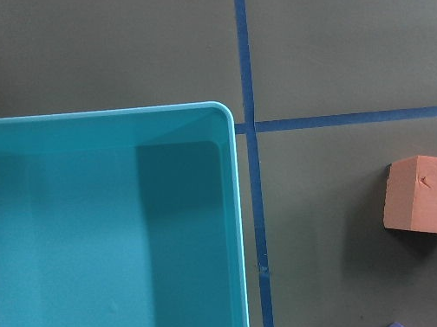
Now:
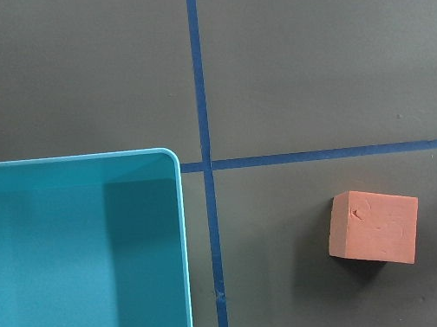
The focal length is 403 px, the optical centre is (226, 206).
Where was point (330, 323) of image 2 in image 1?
[383, 301]
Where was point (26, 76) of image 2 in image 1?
[48, 24]
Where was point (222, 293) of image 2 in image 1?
[265, 268]
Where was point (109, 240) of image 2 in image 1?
[142, 208]
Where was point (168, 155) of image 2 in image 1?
[221, 110]
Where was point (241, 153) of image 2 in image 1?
[288, 113]
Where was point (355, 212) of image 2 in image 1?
[424, 179]
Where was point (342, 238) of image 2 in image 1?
[406, 208]
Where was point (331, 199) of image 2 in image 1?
[388, 165]
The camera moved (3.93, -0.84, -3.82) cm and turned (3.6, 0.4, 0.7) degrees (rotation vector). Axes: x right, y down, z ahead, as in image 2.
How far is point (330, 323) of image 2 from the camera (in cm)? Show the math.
Same point in image 1: (383, 301)
Lens distortion: small
With the camera's turn undone = (383, 301) rotated by (-3.6, -0.4, -0.7) degrees = (384, 326)
Shift in x = 384 - 330 = 54 px
Pixels from centre = 384 - 226 = 158 px
Depth = (focal length × move right - pixels from centre × move ahead) / shift = (403 × 3.93 - 158 × (-3.82)) / 54 = (1583.79 - (-603.56)) / 54 = 2187.35 / 54 = 40.5 cm
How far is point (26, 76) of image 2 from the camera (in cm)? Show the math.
Same point in image 1: (48, 24)
Lens distortion: small
With the camera's turn undone = (48, 24) rotated by (-3.6, -0.4, -0.7) degrees = (47, 55)
Shift in x = 47 - 26 = 21 px
Pixels from centre = 47 - 226 = -179 px
Depth = (focal length × move right - pixels from centre × move ahead) / shift = (403 × 3.93 - (-179) × (-3.82)) / 21 = (1583.79 - 683.78) / 21 = 900.01 / 21 = 42.9 cm
